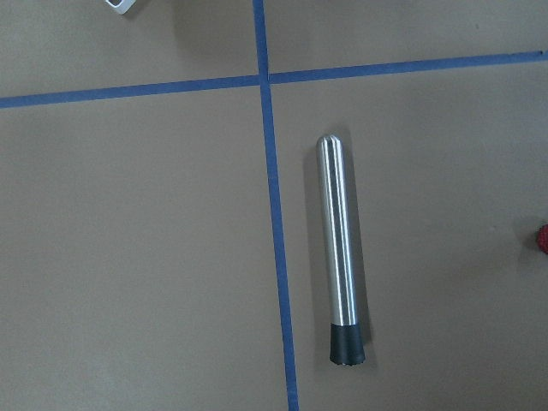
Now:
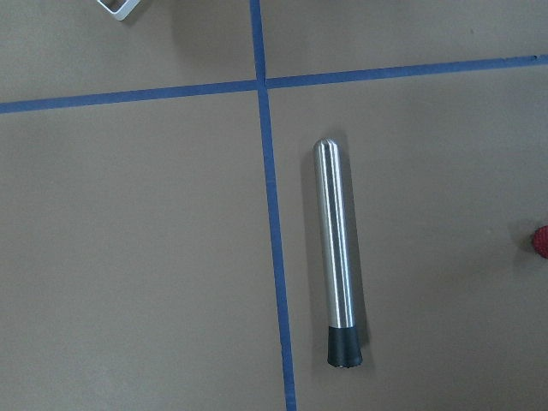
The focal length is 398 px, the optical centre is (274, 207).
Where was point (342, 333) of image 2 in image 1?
[345, 331]
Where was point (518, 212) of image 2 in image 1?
[523, 210]
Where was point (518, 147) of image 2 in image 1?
[523, 144]
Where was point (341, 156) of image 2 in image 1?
[344, 152]
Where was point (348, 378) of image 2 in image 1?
[350, 376]
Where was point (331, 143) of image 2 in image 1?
[334, 139]
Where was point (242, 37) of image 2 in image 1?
[245, 31]
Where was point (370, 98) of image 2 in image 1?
[374, 93]
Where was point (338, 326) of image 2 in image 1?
[341, 324]
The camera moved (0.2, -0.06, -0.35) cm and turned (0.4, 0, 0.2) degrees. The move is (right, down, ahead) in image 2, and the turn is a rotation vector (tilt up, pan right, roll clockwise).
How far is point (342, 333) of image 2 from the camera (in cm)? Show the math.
Same point in image 1: (345, 331)
Lens distortion: small
Corrected for the turn = (345, 331) rotated by (-0.4, 0, -0.2) degrees = (346, 334)
Shift in x = 346 - 342 = 4 px, too small to triangulate
Estimated depth ≈ 36.0 cm
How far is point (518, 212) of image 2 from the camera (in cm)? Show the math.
Same point in image 1: (523, 210)
Lens distortion: small
Corrected for the turn = (523, 210) rotated by (-0.4, 0, -0.2) degrees = (523, 212)
Shift in x = 523 - 518 = 5 px, too small to triangulate
Estimated depth ≈ 38.3 cm
